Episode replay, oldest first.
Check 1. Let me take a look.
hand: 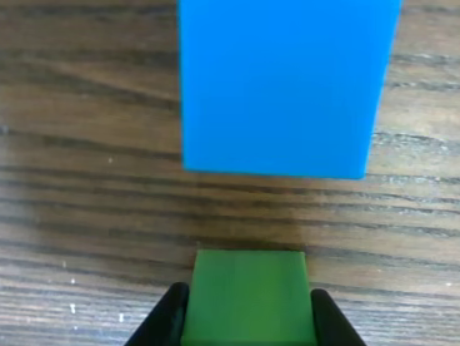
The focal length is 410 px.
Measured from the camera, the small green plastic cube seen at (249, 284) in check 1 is 0.088 m away.
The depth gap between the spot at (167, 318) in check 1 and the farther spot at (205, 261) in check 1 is 0.021 m.
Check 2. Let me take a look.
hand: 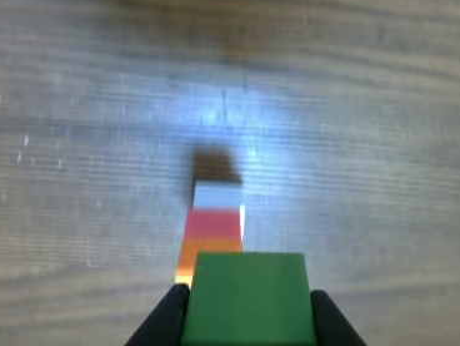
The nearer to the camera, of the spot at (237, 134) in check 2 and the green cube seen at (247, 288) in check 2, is the green cube seen at (247, 288) in check 2.
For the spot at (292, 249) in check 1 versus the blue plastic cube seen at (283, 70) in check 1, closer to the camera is the blue plastic cube seen at (283, 70) in check 1.
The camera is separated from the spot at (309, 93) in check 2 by 0.203 m.
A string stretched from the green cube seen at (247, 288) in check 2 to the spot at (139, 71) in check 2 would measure 0.139 m.
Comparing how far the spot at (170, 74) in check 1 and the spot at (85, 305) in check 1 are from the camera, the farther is the spot at (85, 305) in check 1.
